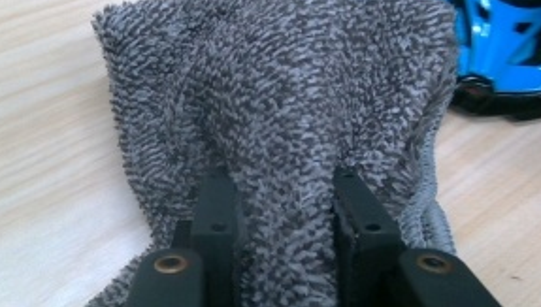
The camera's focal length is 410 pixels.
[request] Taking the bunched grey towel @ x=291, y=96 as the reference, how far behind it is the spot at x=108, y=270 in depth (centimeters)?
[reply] 2.4 centimetres
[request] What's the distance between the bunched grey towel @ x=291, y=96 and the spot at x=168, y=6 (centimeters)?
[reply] 4.1 centimetres
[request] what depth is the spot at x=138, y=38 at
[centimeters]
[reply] 9.9 centimetres
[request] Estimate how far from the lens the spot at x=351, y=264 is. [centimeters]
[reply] 7.2 centimetres
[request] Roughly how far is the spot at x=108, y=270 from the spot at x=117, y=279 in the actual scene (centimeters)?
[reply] 2.2 centimetres
